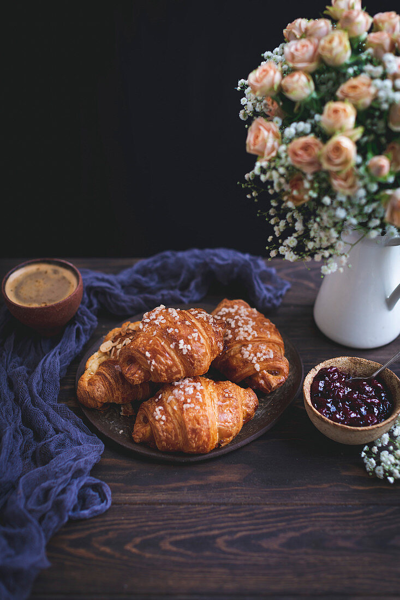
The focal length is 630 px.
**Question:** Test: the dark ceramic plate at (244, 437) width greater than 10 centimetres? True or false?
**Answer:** True

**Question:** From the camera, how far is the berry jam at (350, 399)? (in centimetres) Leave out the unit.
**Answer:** 70.8

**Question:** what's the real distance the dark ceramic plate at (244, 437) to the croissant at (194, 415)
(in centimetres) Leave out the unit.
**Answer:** 7.4

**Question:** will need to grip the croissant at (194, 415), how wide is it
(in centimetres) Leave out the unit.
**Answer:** 8.5

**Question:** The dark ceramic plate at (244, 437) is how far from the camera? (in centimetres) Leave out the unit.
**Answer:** 72.1

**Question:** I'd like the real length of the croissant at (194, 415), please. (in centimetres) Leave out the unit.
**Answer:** 14.1

